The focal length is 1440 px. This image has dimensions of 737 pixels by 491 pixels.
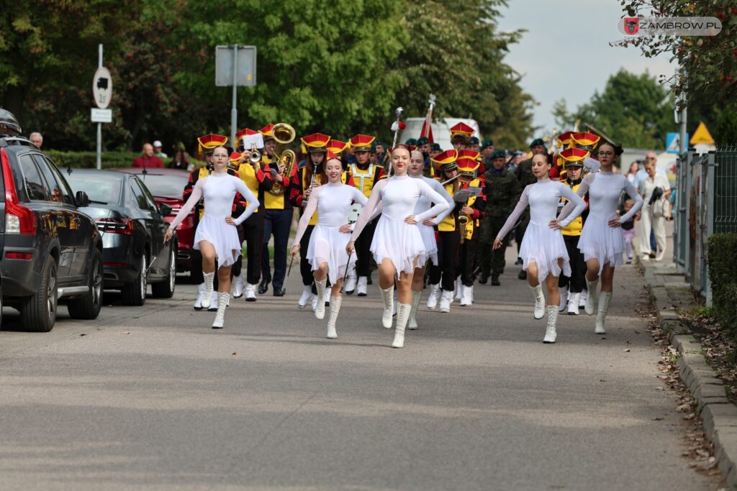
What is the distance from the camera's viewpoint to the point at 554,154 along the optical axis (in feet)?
73.8

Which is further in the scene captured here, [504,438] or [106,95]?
[106,95]

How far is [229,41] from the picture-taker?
129 feet

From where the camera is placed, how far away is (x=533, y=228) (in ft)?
46.0

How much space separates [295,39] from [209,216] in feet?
84.6

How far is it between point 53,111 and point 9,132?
43199 mm

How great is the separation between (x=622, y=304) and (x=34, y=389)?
10.5m

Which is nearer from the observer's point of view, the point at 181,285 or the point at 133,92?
the point at 181,285

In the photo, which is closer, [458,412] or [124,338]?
[458,412]

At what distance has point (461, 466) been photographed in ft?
24.2

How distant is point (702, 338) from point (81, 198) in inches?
249

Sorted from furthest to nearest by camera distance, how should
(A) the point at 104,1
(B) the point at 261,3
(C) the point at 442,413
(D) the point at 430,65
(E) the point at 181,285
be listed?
(D) the point at 430,65
(B) the point at 261,3
(A) the point at 104,1
(E) the point at 181,285
(C) the point at 442,413

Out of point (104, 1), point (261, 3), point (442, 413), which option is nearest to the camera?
point (442, 413)

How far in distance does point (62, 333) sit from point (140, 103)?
151 ft

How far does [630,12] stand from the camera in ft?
44.5

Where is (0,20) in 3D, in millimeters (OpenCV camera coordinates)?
(-7592, -4646, 29750)

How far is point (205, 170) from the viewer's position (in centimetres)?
1694

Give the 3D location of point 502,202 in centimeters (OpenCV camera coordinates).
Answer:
(201, -65, 2156)

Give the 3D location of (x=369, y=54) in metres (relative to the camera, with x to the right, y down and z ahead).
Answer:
(0.03, -5.41, 40.75)

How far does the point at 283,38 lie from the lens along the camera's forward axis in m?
39.6

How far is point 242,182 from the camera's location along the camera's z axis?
14859 millimetres

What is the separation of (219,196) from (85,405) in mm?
5900

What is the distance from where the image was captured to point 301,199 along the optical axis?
17.4 m
